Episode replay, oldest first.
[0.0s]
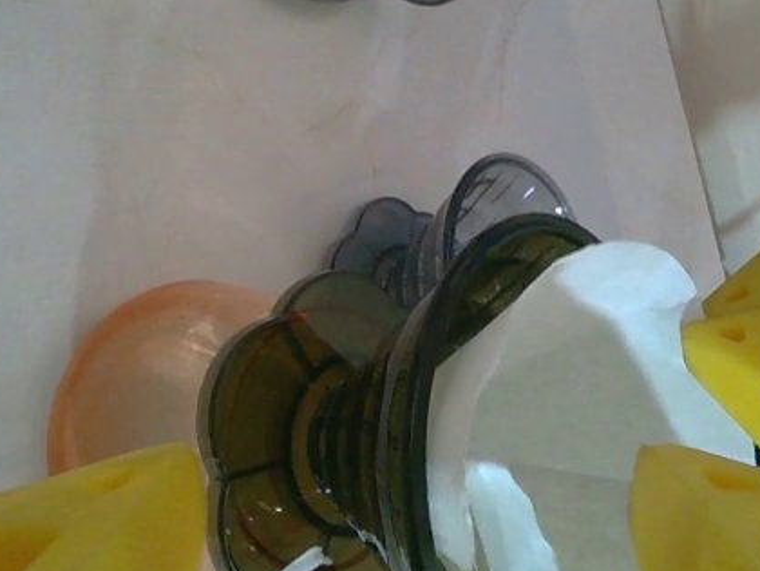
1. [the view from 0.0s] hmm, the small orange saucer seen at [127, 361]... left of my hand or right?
Left
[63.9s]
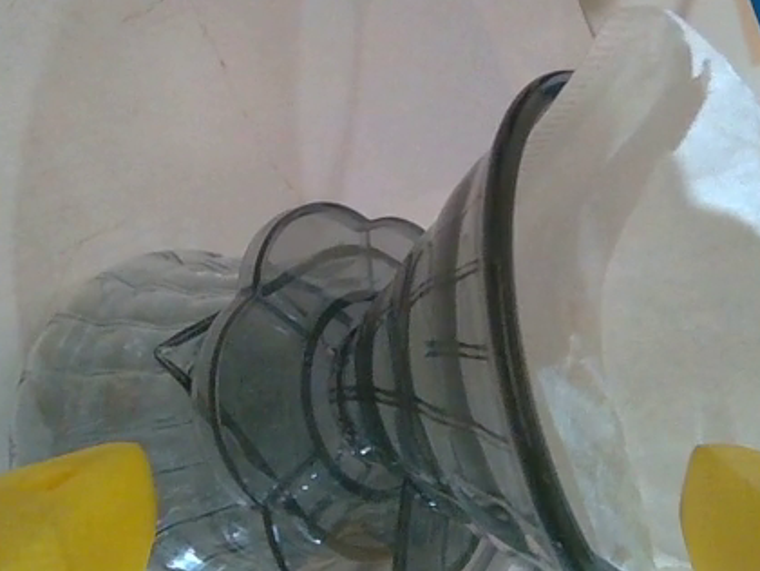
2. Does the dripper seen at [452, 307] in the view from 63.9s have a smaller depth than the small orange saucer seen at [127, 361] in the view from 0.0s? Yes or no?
Yes
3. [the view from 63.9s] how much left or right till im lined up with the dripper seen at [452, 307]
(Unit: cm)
Right: 0.5 cm
